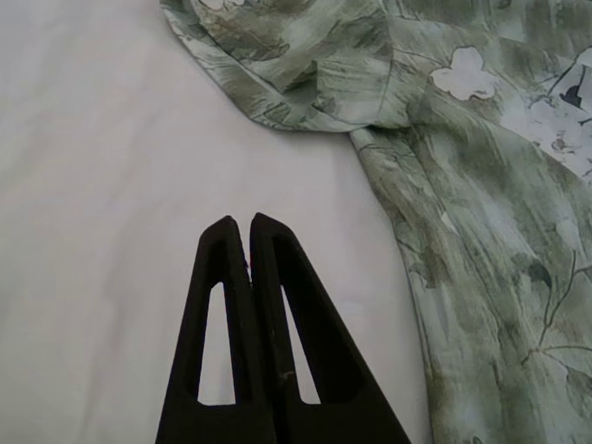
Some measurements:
Who is nearer to the camera, the point at (166, 131) or the point at (511, 402)? Use a full sentence.
Of the point at (166, 131) and the point at (511, 402), the lower depth value goes to the point at (511, 402).
How far from the point at (434, 390) is the point at (181, 65)? [cm] Use a full sentence.
Measured point to point, the point at (181, 65) and the point at (434, 390) are 23.5 cm apart.
Checking: how far is the point at (181, 65) from my camera right now? [cm] Use a full sentence.
From where the picture was taken, the point at (181, 65) is about 35.0 cm away.
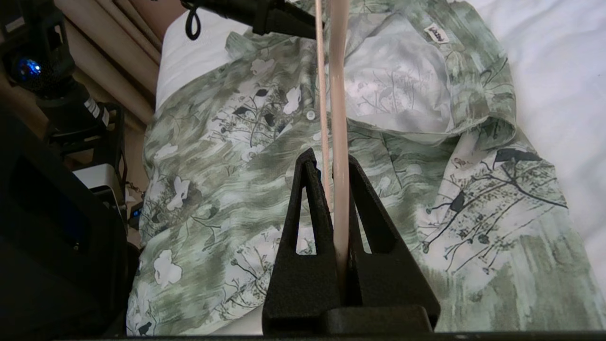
Who is nearer to the camera, the point at (156, 302) or the point at (243, 293)? Use a full sentence.
Of the point at (156, 302) and the point at (243, 293), the lower depth value goes to the point at (243, 293).
How far from the point at (487, 51) is the point at (164, 255)? [cm] Use a full sentence.
Measured point to point, the point at (164, 255) and the point at (487, 51) are 43.3 cm apart.
Checking: how far is the point at (166, 290) from my camera right now? [cm] Use a full sentence.
From where the picture was taken, the point at (166, 290) is about 34.0 cm away.
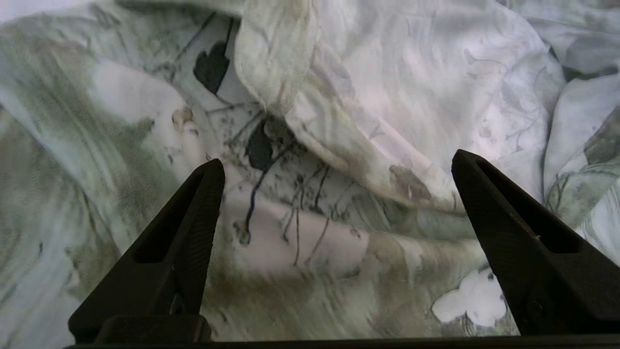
Who is nearer to the camera, the point at (17, 136) or the point at (556, 78)? Use a full sentence.
Of the point at (17, 136) and the point at (556, 78), the lower depth value goes to the point at (17, 136).
How far from the point at (595, 67) is the point at (214, 301)? [cm] Use a full sentence.
Measured point to point, the point at (214, 301) and the point at (595, 67) are 32.4 cm apart.
Checking: how far is the point at (17, 168) from my camera right now? [cm] Use a full sentence.
From where the picture was taken, the point at (17, 168) is about 10.6 cm away.
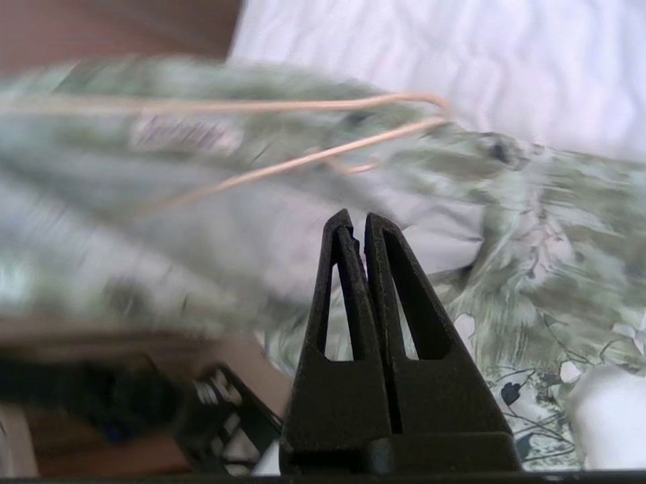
Who is nearer to the camera, the point at (516, 129) or the point at (629, 175)? Use a full sentence.
Of the point at (516, 129) and the point at (629, 175), the lower depth value goes to the point at (629, 175).
How far from the point at (597, 179) is the point at (593, 264)? [cm] Use a full sentence.
Measured point to point, the point at (593, 264) and the point at (597, 179) are 6.4 cm apart.
Checking: how far is the point at (568, 357) from my camera right now? [cm] Use a full sentence.
From where the picture was taken, the point at (568, 357) is about 31.2 cm away.
